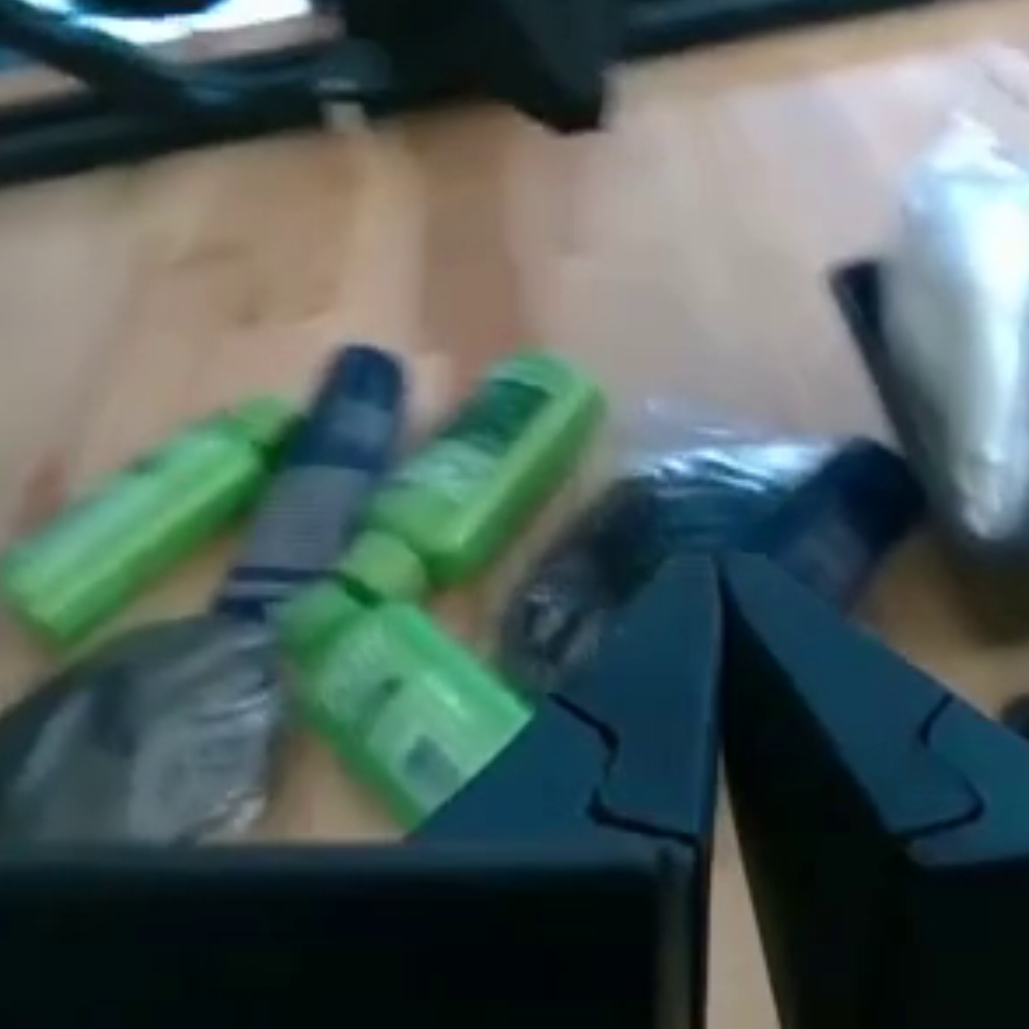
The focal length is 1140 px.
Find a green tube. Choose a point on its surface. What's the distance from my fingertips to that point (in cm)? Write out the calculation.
Where the fingertips would meet: at (731, 594), depth ≈ 10.9 cm
Green tube: at (159, 509), depth ≈ 33.9 cm
Ahead = object depth − fingertip depth = 33.9 − 10.9 = 23.0 cm
Right of the fingertips ≈ -14.9 cm
Down from the fingertips ≈ 1.4 cm
Straight-line distance = √(ahead² + right² + down²) = √(23.0² + (-14.9)² + 1.4²) = 27.4 cm
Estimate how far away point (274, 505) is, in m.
0.338
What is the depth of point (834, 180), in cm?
46.2
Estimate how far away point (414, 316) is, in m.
0.434
